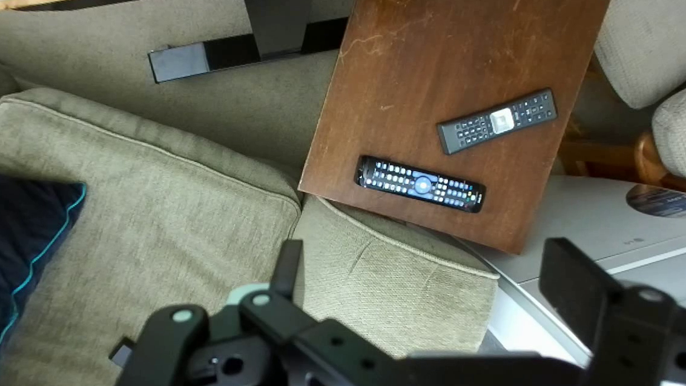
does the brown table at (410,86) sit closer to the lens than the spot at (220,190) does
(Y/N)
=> Y
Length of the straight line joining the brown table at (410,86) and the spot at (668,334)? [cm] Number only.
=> 63.3
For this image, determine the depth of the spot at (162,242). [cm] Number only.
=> 81.3
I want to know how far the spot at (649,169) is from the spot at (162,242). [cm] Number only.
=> 110.5
